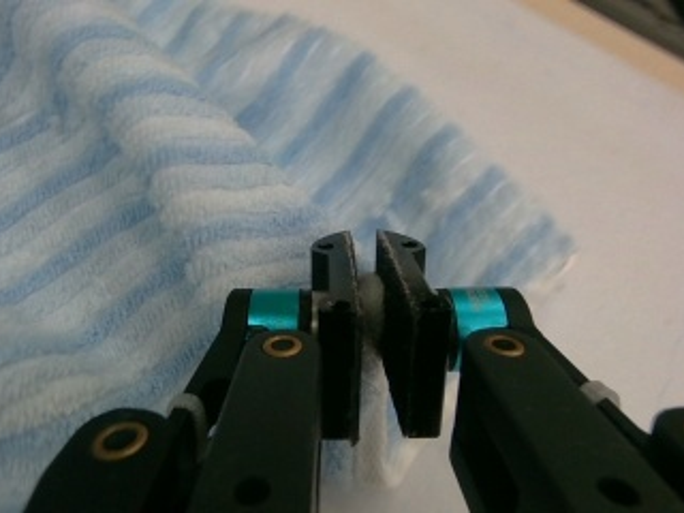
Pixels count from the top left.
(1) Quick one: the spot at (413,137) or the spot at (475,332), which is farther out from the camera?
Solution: the spot at (413,137)
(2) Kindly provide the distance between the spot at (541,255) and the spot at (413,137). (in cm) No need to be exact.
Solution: 5 centimetres
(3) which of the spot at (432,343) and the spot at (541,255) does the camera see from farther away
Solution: the spot at (541,255)
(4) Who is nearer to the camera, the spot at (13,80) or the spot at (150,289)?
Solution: the spot at (150,289)
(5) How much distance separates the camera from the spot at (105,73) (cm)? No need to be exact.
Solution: 12 centimetres
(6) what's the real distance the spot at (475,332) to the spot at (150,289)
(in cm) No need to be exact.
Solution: 6 centimetres
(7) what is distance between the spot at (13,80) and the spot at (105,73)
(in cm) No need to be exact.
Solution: 3 centimetres
